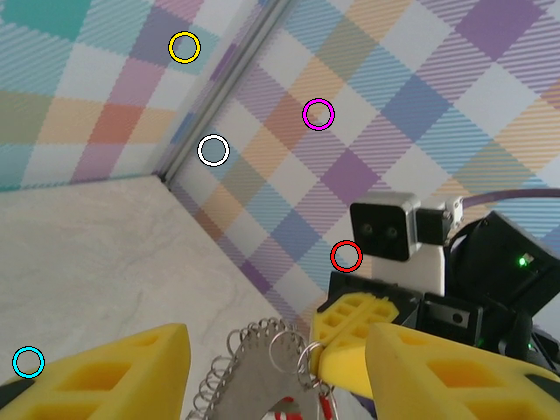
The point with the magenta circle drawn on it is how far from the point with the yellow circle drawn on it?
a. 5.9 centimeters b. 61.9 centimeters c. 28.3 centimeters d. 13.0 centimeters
c
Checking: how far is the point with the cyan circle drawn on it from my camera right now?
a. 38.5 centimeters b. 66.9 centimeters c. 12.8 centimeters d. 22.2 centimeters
a
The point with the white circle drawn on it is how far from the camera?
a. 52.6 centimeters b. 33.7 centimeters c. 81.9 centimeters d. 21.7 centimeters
c
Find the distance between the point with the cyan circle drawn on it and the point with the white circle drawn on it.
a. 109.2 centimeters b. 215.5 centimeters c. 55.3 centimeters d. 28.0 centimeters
c
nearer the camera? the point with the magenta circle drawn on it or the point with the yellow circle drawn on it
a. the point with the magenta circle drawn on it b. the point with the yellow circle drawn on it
b
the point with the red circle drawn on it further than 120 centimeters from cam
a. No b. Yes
a
